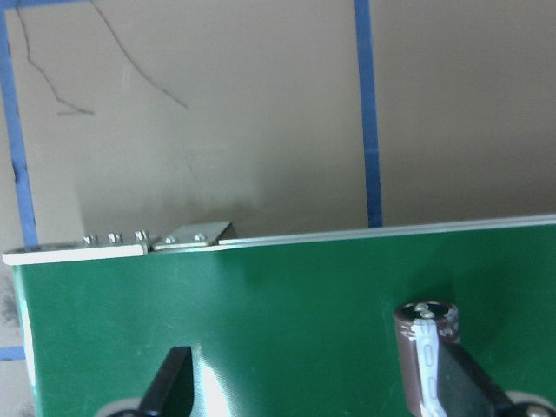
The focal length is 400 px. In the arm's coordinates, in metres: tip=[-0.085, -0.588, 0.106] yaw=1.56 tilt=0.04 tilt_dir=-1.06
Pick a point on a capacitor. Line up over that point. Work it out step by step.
Capacitor: pixel (426, 323)
Spot straight below the gripper: (307, 311)
Offset right in the picture: about 0.053 m
Offset up in the picture: about 0.002 m
Picture right, in the arm's axes = (cos(yaw), sin(yaw)) = (cos(1.56), sin(1.56)) = (0.011, 1.000)
Picture up, in the arm's axes = (-sin(yaw), cos(yaw)) = (-1.000, 0.011)
Move = offset right * picture right + offset up * picture up = 0.053 * (0.011, 1.000) + 0.002 * (-1.000, 0.011) = (-0.001, 0.053) m
Target = tip + move = (-0.085, -0.588) + (-0.001, 0.053) = (-0.086, -0.535) m
Length of the move = sqrt((-0.001)^2 + 0.053^2) = 0.053 m
Lined up to begin with (within 0.02 m)? 0.053 >= 0.02, so no
